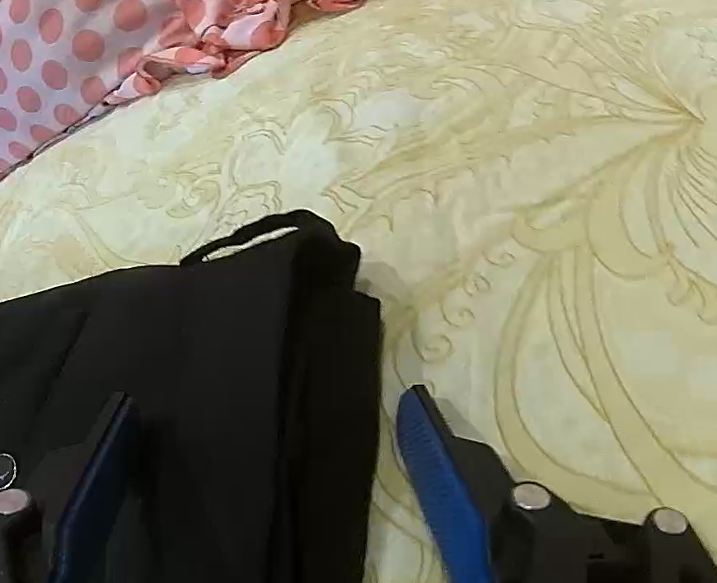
At what distance from the camera does the spot at (x=188, y=393) appear? Roughly is fine.
0.12 m
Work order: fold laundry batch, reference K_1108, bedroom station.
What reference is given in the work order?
K_1108
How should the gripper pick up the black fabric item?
Pinch its edge gently and lift slowly.
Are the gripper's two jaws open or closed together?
The gripper's jaws are open.
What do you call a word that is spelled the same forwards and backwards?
A palindrome
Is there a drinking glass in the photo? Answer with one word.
No
From where this photo was taken, how far away is the point at (x=351, y=366)? Roughly is fine.
0.13 m
camera to the point at (x=275, y=227) distance pls
Roughly is fine.
0.19 m
